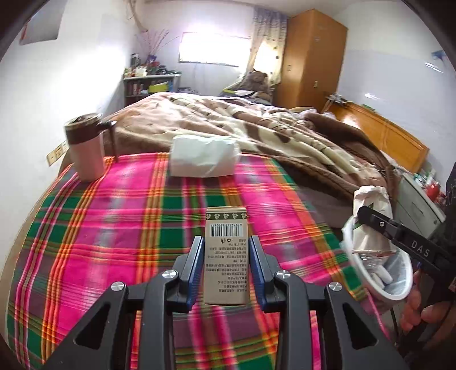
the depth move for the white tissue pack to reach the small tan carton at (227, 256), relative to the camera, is closer
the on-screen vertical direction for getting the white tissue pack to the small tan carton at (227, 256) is down
